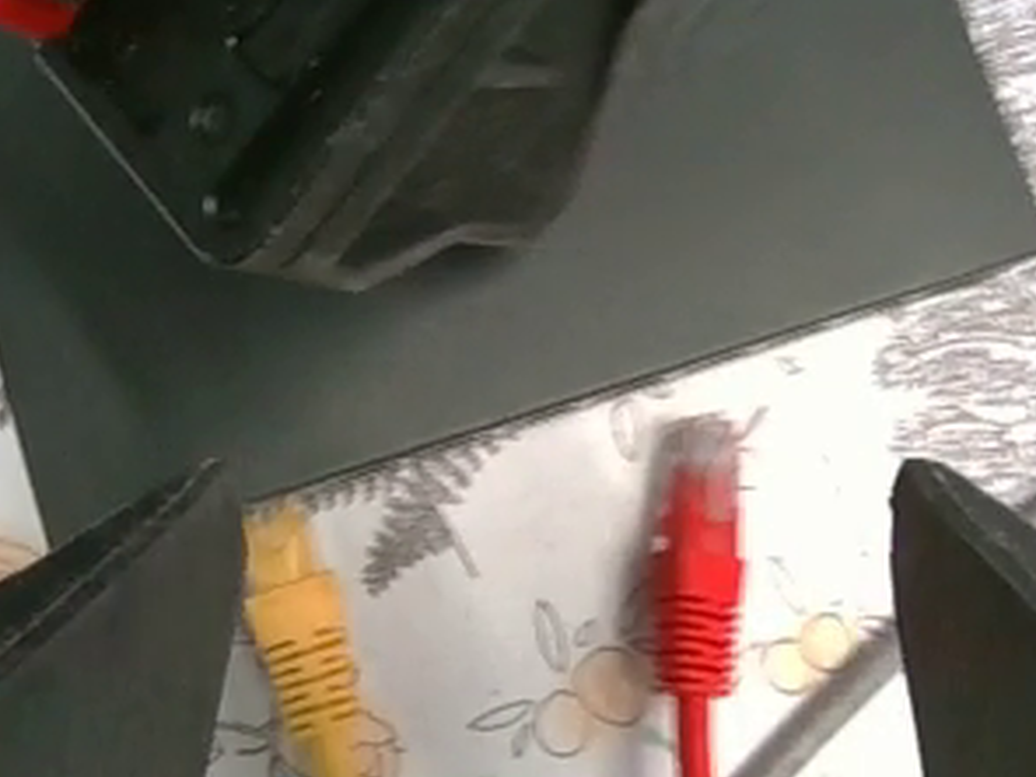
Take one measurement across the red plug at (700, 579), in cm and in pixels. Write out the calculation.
Physical size ≈ 4.5 cm
Edge pixels: (700, 421), (700, 698)
Size in pixels = 698 - 421 = 277 px
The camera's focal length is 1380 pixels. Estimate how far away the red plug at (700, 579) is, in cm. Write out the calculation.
Depth = focal length × physical size / size in pixels = 1380 × 4.5 / 277 = 22.4 cm
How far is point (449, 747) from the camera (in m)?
0.21
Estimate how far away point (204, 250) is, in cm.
11.2
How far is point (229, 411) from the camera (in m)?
0.19
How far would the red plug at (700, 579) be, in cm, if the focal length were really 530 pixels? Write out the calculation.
Depth = focal length × physical size / size in pixels = 530 × 4.5 / 277 = 8.6 cm
